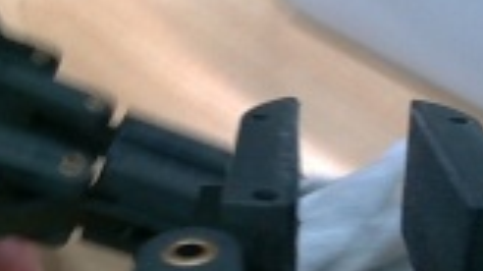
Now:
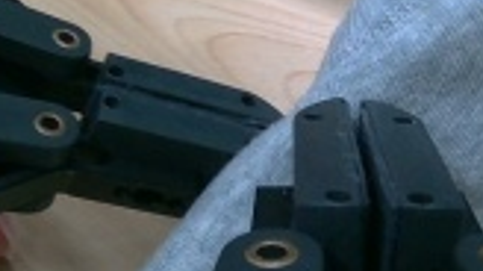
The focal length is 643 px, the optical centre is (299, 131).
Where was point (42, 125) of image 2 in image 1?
on the gripper
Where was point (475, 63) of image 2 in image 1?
out of view
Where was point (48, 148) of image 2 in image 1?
on the gripper
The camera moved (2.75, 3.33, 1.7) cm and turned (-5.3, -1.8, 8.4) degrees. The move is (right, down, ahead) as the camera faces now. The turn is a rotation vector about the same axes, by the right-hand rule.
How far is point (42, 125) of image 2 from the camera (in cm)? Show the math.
Same point in image 1: it moves with the camera, so can't triangulate
Depth by eye ≈ 10.5 cm
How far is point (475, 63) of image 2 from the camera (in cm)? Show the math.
Same point in image 1: out of view, so can't triangulate
Depth by eye ≈ 9.1 cm
